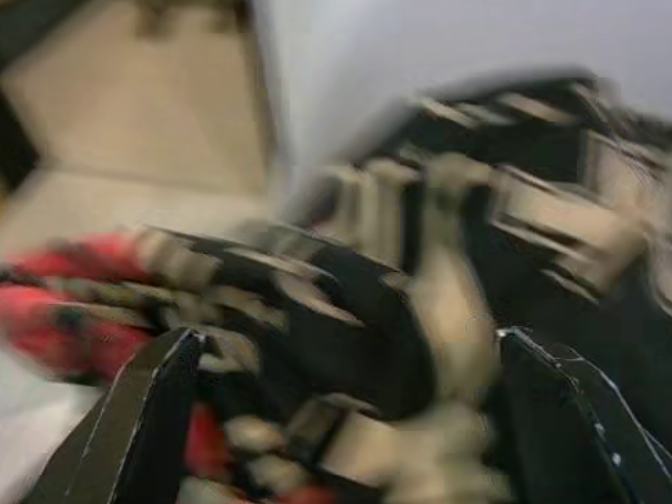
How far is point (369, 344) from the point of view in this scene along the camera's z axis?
0.547 feet

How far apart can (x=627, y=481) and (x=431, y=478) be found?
6.7cm

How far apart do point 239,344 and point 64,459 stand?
0.109 metres

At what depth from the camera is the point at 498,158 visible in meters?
0.207

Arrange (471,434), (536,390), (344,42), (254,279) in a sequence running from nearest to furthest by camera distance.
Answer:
(536,390) < (471,434) < (254,279) < (344,42)

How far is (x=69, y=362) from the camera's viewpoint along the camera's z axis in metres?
0.194

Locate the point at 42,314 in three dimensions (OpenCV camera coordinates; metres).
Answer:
(-0.102, 0.021, 0.189)

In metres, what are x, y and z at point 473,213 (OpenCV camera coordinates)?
(0.046, -0.013, 0.191)

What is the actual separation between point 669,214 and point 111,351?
0.184 m

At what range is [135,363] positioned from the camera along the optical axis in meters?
0.089

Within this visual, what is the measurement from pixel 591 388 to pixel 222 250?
0.138 metres

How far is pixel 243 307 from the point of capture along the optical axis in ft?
0.603

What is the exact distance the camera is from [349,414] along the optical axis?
0.155 metres

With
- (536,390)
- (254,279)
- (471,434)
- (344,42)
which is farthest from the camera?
(344,42)

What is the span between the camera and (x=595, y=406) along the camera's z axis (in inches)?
3.17

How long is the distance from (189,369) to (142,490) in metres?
0.036

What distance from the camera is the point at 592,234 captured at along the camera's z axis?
0.558 ft

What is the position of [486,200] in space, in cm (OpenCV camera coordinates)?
(5.1, -1.7, 19.3)

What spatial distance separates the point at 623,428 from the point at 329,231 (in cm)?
15.8

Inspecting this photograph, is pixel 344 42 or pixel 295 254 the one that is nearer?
pixel 295 254

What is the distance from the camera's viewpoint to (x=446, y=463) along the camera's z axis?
132 millimetres

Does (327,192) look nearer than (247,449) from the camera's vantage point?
No

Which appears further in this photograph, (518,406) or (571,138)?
(571,138)
